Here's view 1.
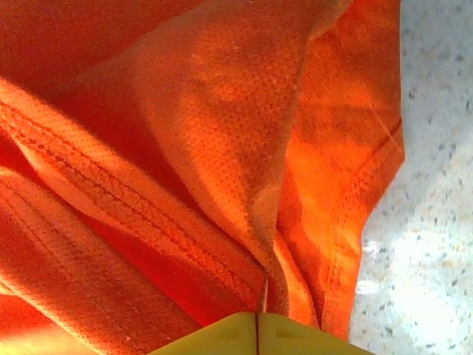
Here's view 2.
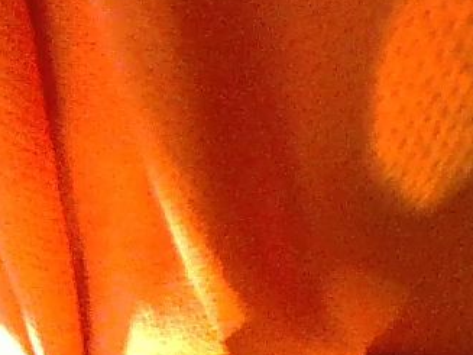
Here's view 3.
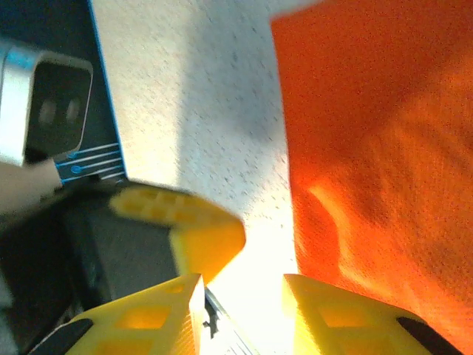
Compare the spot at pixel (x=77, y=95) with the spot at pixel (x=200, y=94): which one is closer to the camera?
The spot at pixel (x=77, y=95).
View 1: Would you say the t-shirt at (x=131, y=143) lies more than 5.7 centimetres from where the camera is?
Yes.
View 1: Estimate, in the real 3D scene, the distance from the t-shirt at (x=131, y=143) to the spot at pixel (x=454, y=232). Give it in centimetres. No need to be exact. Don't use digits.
Fourteen centimetres.
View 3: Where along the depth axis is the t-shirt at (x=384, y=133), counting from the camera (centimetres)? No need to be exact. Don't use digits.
Thirteen centimetres.
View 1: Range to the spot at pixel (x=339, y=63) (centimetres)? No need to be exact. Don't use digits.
Sixteen centimetres.
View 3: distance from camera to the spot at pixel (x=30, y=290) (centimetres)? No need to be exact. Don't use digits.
Ten centimetres.
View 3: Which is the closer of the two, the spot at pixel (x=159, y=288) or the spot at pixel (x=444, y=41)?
The spot at pixel (x=159, y=288).
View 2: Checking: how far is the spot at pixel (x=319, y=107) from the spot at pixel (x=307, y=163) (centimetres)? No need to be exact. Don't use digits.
One centimetre.
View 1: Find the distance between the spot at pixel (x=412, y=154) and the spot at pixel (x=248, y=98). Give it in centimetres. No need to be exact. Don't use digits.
Nine centimetres.
